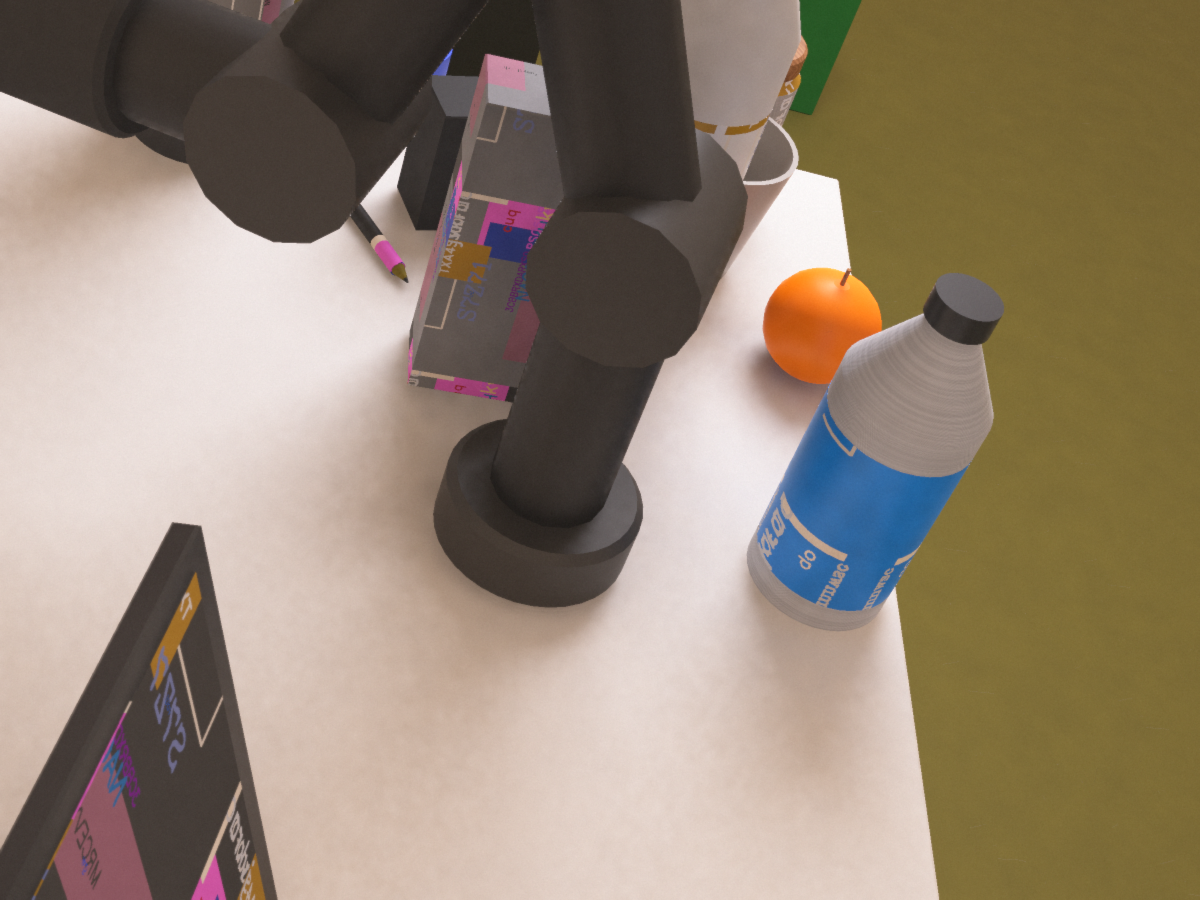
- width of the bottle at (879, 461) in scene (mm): 68
